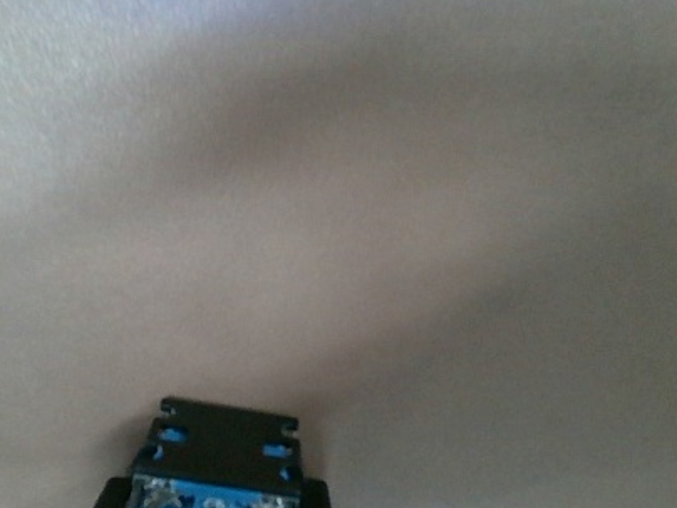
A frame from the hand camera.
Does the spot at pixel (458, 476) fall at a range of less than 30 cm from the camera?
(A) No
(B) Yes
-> B
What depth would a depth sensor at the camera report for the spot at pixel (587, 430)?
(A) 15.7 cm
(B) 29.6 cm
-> A
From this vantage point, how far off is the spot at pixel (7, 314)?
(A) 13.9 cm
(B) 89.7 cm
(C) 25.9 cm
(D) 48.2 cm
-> A
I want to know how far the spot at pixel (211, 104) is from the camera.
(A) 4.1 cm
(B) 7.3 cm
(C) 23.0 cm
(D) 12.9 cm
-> D
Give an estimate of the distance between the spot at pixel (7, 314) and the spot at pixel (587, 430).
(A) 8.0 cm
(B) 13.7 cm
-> B
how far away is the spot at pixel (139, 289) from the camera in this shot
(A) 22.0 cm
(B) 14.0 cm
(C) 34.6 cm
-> B
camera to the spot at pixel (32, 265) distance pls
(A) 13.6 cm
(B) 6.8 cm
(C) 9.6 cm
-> A
